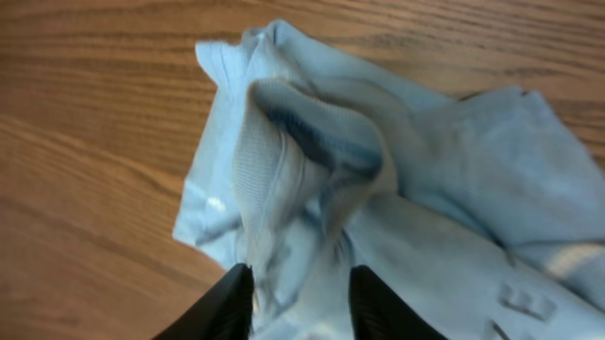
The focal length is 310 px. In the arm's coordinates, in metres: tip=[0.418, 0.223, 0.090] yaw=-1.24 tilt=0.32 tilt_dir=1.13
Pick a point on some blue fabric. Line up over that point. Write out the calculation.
Blue fabric: at (357, 170)
Going straight down, the gripper lands at: (331, 206)
Offset right in the image ≈ 0.013 m
Offset up in the image ≈ 0.019 m
Image right, in the arm's axes = (cos(yaw), sin(yaw)) = (cos(-1.24), sin(-1.24)) = (0.325, -0.946)
Image up, in the arm's axes = (-sin(yaw), cos(yaw)) = (0.946, 0.325)
Move = offset right × image right + offset up × image up = 0.013 × (0.325, -0.946) + 0.019 × (0.946, 0.325) = (0.022, -0.006) m
Goal = tip + move = (0.418, 0.223) + (0.022, -0.006) = (0.440, 0.217) m
Length of the move = √(0.022² + (-0.006)²) = 0.023 m
Lined up to begin with (within 0.02 m)? 0.023 ≥ 0.02, so no
